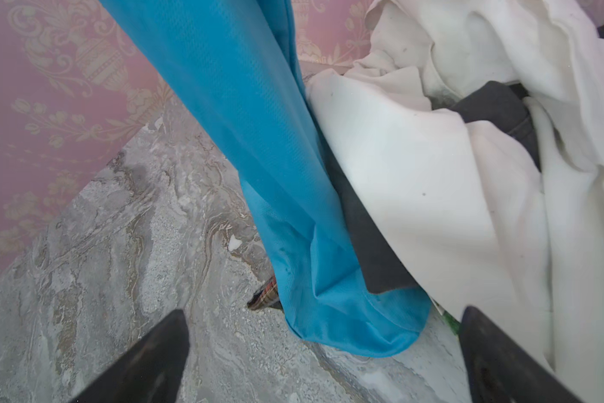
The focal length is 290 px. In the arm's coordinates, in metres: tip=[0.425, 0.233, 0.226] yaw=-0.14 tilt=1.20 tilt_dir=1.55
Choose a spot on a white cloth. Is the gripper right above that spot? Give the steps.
White cloth: pixel (478, 16)
Spot straight below the gripper: (388, 386)
Error right in the picture ≈ 0.122 m
Error up in the picture ≈ 0.203 m
Picture right, in the arm's axes = (cos(yaw), sin(yaw)) = (cos(-0.14), sin(-0.14)) = (0.990, -0.140)
Picture up, in the arm's axes = (-sin(yaw), cos(yaw)) = (0.140, 0.990)
Move = error right × picture right + error up × picture up = 0.122 × (0.990, -0.140) + 0.203 × (0.140, 0.990) = (0.149, 0.184) m
New position = tip + move = (0.425, 0.233) + (0.149, 0.184) = (0.574, 0.417) m
Length of the move = √(0.149² + 0.184²) = 0.237 m
Lined up (within 0.02 m)? 0.237 ≥ 0.02, so no
